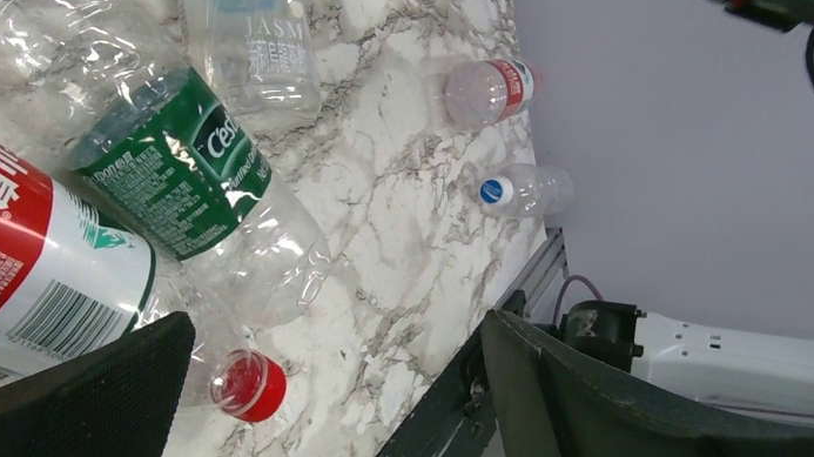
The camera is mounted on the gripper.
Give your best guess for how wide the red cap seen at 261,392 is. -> 0.028 m
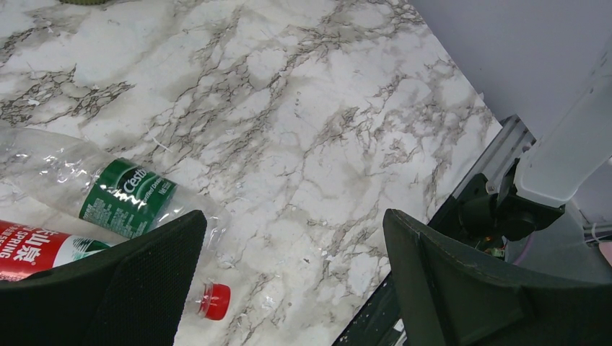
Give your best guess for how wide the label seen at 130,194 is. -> 0.055 m
